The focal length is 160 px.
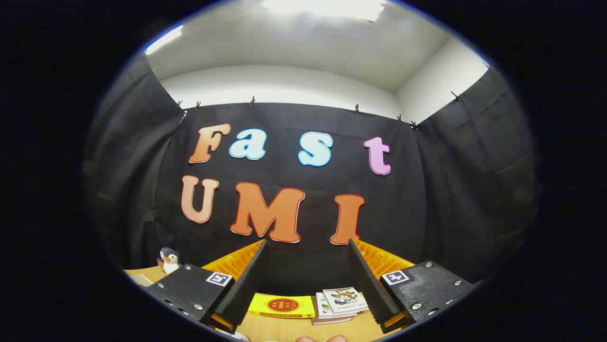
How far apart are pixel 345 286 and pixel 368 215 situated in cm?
47.1

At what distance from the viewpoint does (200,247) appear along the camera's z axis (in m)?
0.628

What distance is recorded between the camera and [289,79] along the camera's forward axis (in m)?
1.287

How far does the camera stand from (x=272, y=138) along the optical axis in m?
0.886

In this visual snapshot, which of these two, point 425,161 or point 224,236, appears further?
point 425,161

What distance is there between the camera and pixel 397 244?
2.367ft

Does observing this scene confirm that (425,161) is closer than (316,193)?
No

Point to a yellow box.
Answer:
[283, 305]

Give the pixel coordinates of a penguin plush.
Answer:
[168,260]

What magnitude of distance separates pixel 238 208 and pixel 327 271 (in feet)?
1.935

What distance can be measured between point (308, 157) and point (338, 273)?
0.739m

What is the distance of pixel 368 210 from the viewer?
30.82 inches

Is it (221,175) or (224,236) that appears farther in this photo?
(221,175)

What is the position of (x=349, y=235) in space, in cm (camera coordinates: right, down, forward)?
(20.7, 34.1, 72.8)

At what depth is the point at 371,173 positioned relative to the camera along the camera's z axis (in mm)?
863

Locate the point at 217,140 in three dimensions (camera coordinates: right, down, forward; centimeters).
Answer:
(-58.6, -27.2, 85.7)

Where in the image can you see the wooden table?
(284, 330)

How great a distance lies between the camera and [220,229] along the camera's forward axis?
2.234 ft

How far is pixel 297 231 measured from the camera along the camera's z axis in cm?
71.4

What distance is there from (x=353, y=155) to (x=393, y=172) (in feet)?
0.971
